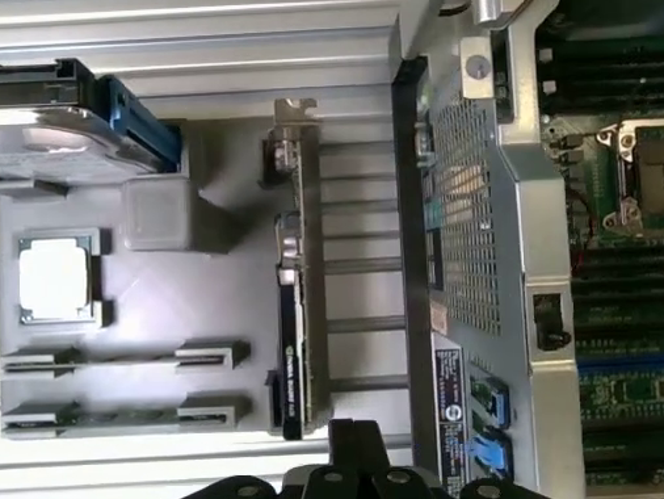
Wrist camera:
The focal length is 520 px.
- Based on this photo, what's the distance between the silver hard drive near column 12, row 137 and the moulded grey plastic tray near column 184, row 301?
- 15.7 centimetres.
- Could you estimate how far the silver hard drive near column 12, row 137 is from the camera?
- 21.1 centimetres.
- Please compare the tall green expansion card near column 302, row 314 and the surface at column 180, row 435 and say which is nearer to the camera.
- The tall green expansion card near column 302, row 314.
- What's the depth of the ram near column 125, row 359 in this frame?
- 33.5 centimetres.
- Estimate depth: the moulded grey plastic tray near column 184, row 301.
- 33.9 centimetres.
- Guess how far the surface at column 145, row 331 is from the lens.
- 33.8 centimetres.
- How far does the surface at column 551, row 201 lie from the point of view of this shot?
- 18.2 centimetres.
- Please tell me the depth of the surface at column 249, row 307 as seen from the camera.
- 34.0 centimetres.
